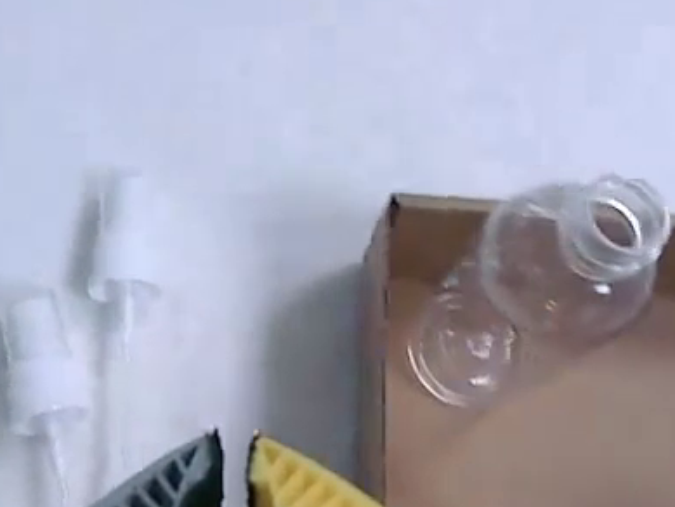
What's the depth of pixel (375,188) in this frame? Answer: about 10.8 inches
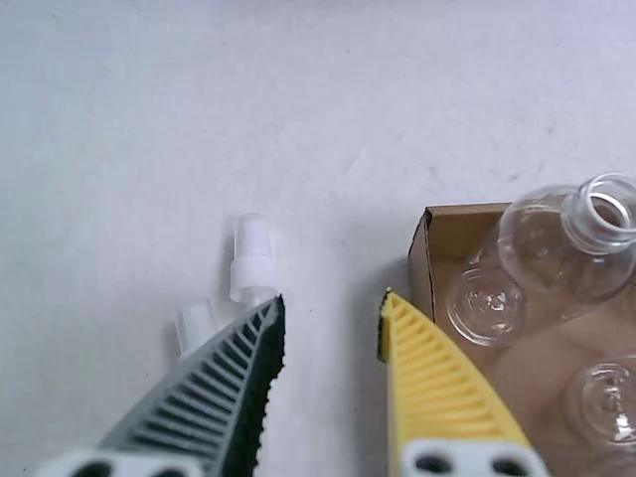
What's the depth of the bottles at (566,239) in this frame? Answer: about 5.1 inches
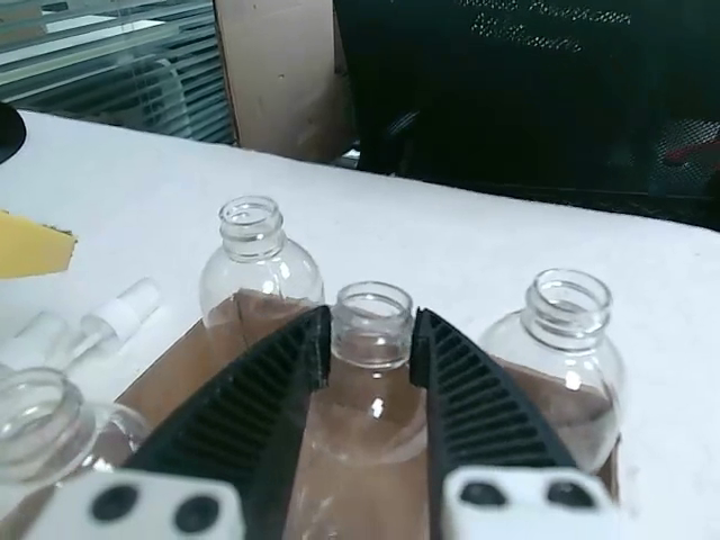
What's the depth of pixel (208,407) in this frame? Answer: about 3.8 inches
